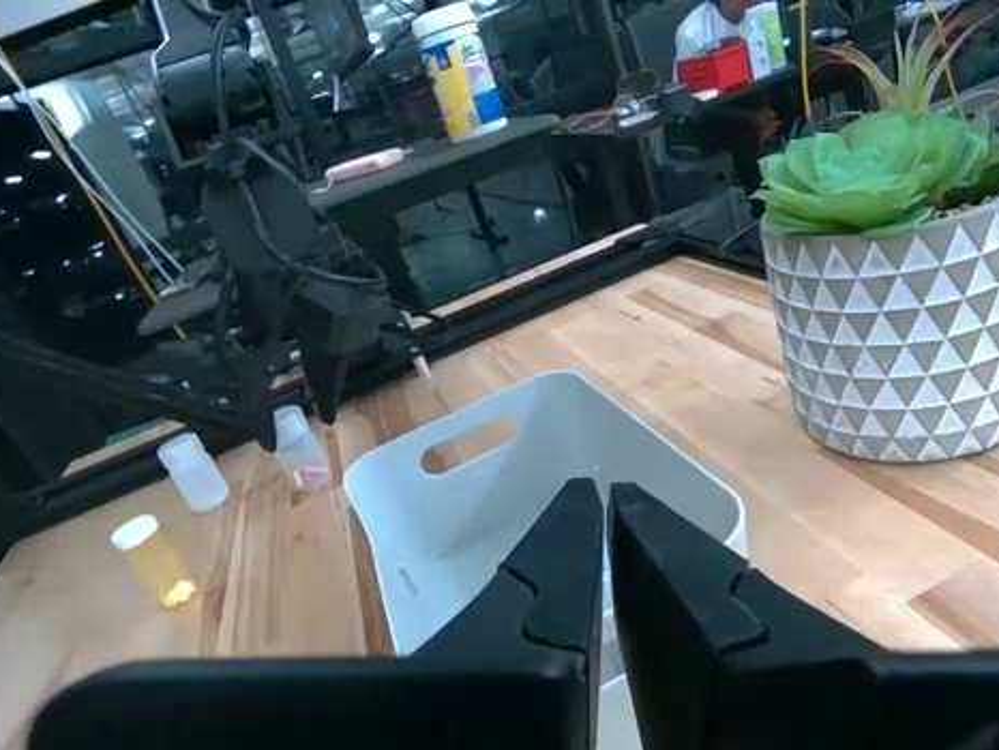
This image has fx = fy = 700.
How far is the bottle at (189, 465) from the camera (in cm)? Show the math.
Physical size ~ 6.6 cm
Edge pixels: (173, 437), (213, 506)
Apparent size = sqrt((213 - 173)**2 + (506 - 437)**2) = 80 px
Depth = focal length * physical size / apparent size = 700 * 6.6 / 80 = 57.8 cm
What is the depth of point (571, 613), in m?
0.065
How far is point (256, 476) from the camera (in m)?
0.626
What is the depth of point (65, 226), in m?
3.051
